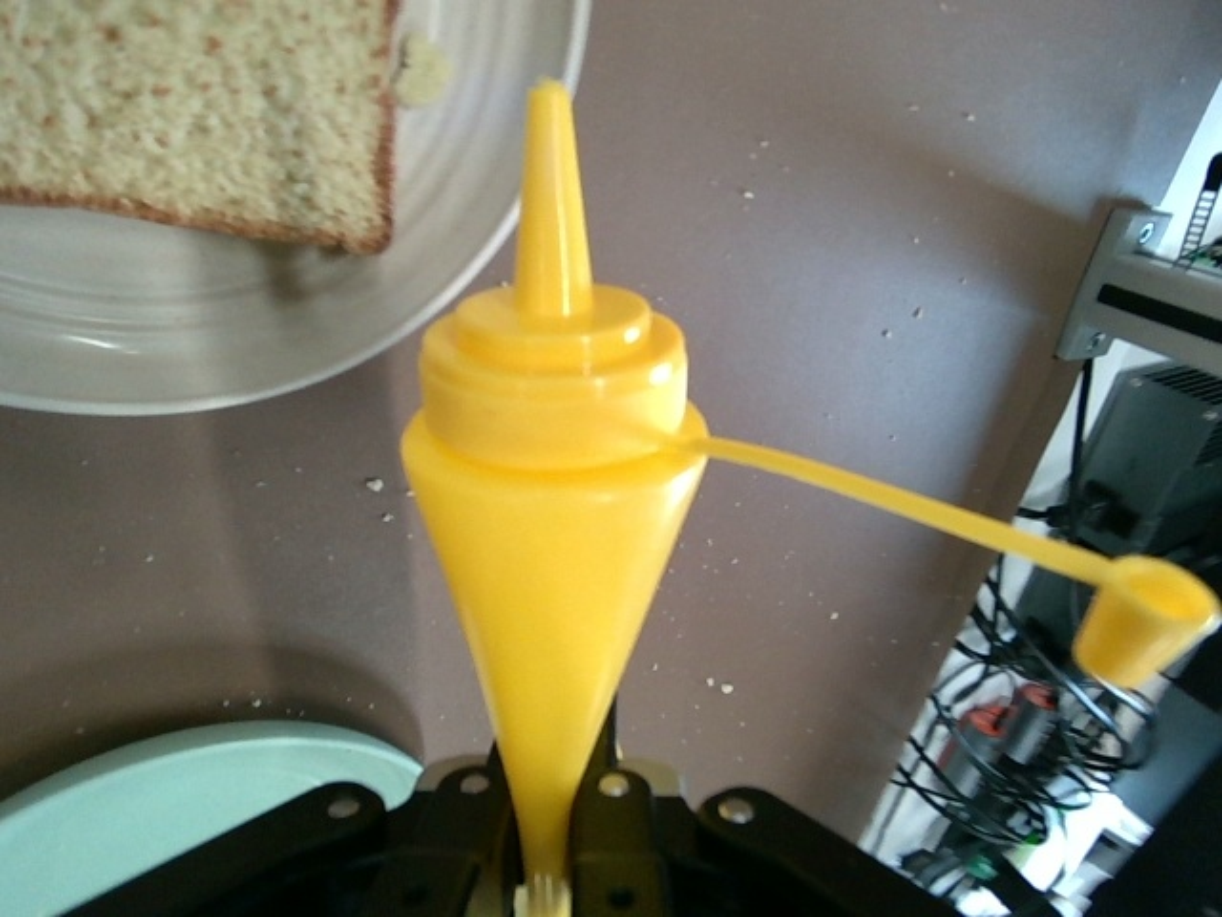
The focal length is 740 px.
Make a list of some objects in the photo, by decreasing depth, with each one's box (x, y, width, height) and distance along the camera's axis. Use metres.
1. mint green plate: [0, 722, 422, 195], 0.251 m
2. clear plastic plate: [0, 0, 590, 415], 0.173 m
3. bread slice: [0, 0, 397, 254], 0.163 m

